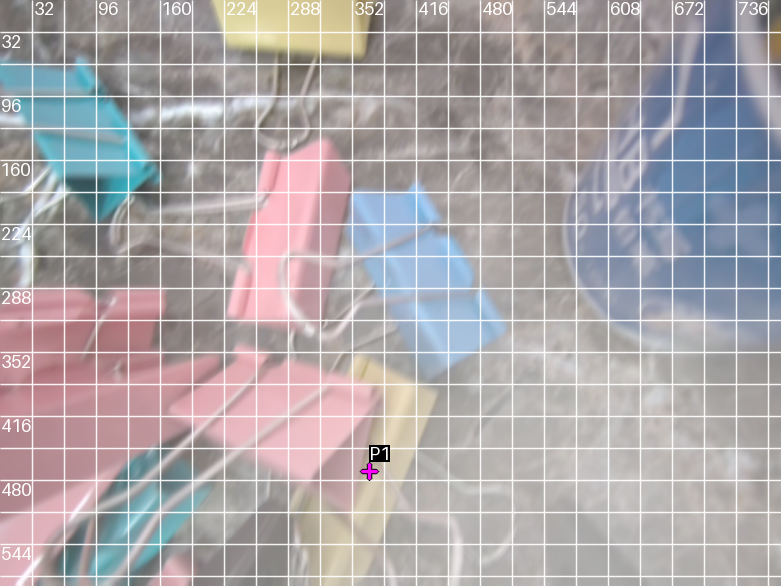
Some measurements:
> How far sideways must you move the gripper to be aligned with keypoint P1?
Left: 1.2 centimeters
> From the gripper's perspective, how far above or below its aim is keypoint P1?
Up: 1.3 centimeters
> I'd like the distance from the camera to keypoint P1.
About 9.3 centimeters
